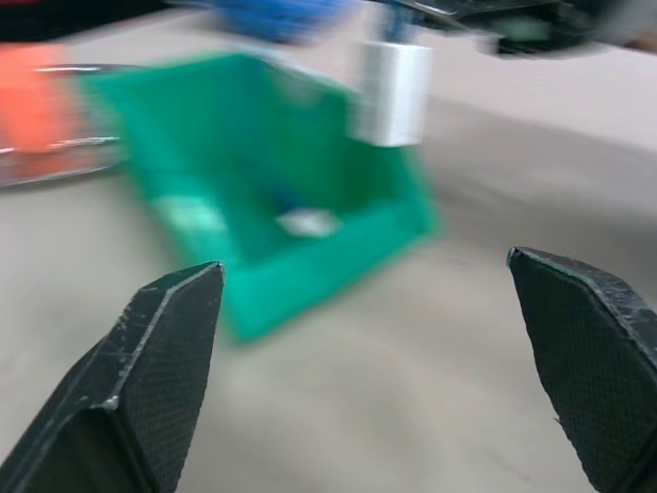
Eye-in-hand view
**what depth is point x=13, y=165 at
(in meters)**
approx. 0.286 m

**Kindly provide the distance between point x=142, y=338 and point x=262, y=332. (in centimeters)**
approx. 12.2 cm

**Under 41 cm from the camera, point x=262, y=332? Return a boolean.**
true

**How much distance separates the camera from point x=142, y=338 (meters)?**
approx. 0.063 m

